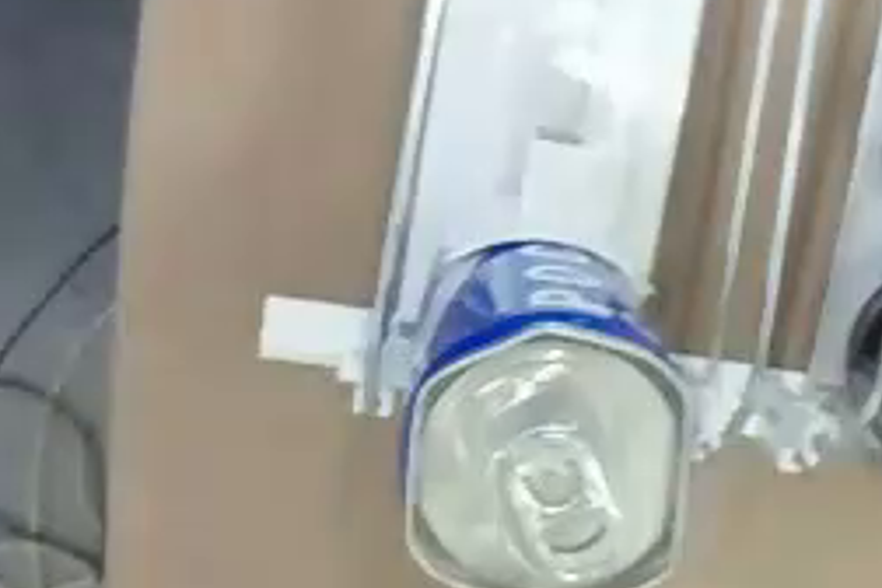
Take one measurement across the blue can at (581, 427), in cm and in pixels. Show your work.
True size ≈ 4.7 cm
Endpoints: (400, 427), (687, 427)
Size in pixels = 687 - 400 = 287 px
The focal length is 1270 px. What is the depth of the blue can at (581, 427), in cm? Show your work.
Depth = focal length * true size / size in pixels = 1270 * 4.7 / 287 = 20.8 cm
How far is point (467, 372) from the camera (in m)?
0.205
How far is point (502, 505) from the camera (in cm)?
21.2
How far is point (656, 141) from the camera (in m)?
0.332
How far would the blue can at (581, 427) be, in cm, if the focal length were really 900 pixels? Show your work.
Depth = focal length * true size / size in pixels = 900 * 4.7 / 287 = 14.7 cm
